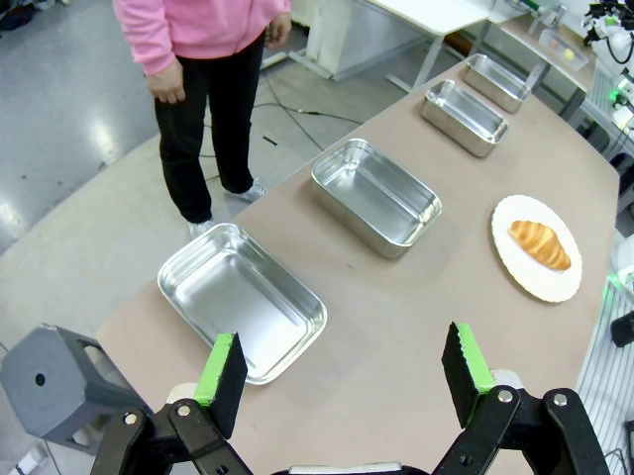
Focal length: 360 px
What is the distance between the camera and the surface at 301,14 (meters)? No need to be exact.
2.19 m, roughly.

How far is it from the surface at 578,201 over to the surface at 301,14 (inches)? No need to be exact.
I get 89 in.

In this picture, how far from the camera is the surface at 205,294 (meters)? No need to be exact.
About 0.45 m.

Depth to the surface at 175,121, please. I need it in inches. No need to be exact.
Looks like 38 in.

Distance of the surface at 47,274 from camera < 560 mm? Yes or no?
no

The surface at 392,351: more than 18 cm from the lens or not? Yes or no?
yes

